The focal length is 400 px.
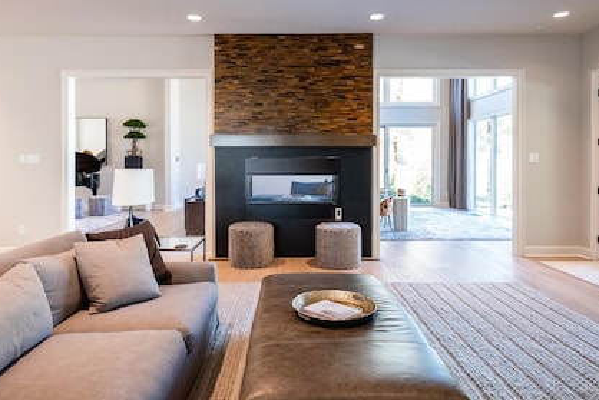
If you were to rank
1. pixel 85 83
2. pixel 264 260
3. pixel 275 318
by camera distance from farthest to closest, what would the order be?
pixel 85 83 > pixel 264 260 > pixel 275 318

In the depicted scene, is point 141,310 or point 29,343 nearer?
point 29,343

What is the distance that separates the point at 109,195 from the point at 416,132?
767 cm

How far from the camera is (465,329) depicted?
305cm

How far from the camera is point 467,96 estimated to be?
9.60 meters

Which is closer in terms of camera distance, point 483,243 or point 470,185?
point 483,243

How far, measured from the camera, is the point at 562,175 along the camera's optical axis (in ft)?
17.6

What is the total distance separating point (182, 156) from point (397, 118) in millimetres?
5531

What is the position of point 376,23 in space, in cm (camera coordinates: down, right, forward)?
(-206, 87, 456)

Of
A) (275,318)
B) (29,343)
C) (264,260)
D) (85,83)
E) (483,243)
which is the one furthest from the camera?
(85,83)

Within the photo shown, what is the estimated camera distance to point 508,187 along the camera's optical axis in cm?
827

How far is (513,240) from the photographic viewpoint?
548 cm

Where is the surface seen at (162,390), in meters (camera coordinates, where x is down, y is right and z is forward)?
(0.70, -0.52, 1.51)

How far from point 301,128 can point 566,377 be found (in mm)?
3451

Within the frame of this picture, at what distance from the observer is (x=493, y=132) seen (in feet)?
28.7

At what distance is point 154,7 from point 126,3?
266 mm

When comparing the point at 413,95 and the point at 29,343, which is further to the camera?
the point at 413,95

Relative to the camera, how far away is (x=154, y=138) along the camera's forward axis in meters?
9.01

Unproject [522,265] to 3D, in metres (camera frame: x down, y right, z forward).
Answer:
(0.72, 2.52, 4.90)

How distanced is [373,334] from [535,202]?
4428 millimetres

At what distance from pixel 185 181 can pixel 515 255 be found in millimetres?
7140

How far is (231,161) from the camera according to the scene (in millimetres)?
4905

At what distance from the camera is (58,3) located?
3643mm
